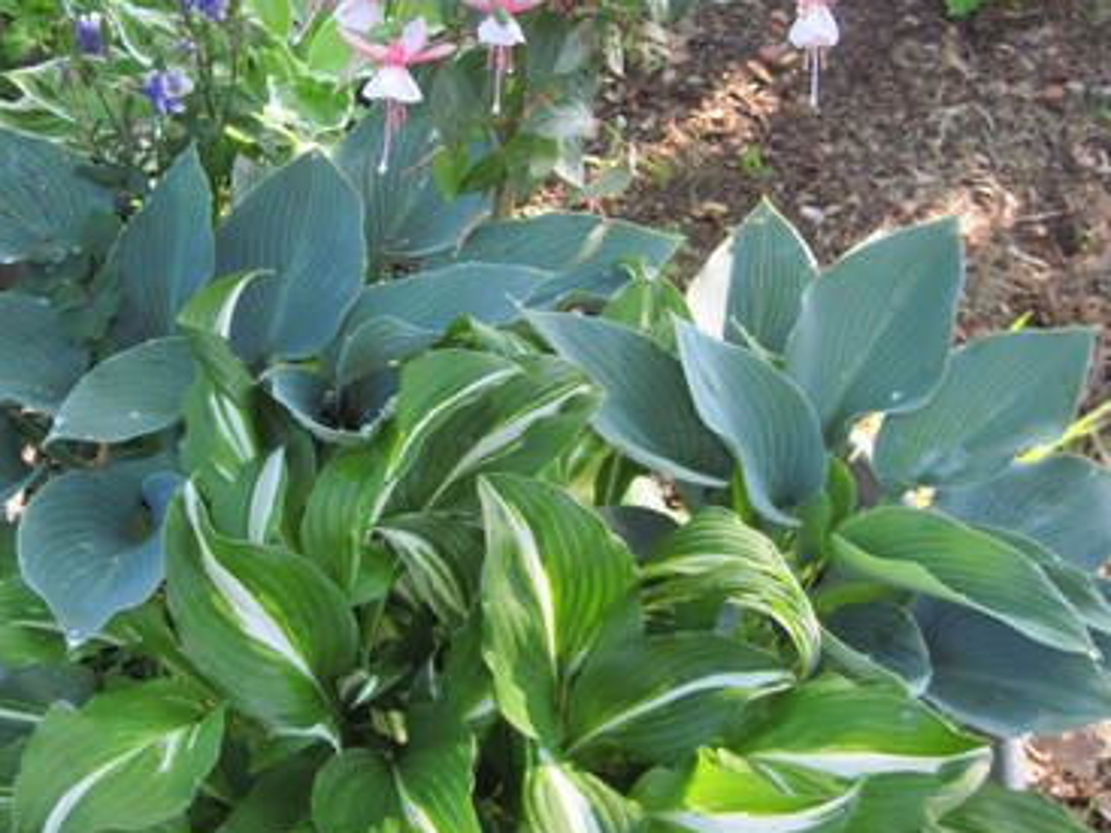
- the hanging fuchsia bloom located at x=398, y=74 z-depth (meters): 1.41
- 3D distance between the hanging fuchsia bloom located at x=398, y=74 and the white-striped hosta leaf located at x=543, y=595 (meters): 0.31
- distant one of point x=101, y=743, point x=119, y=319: point x=119, y=319
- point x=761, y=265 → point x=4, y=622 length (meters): 0.53
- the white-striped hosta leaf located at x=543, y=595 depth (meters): 1.33
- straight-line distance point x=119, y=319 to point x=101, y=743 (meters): 0.34
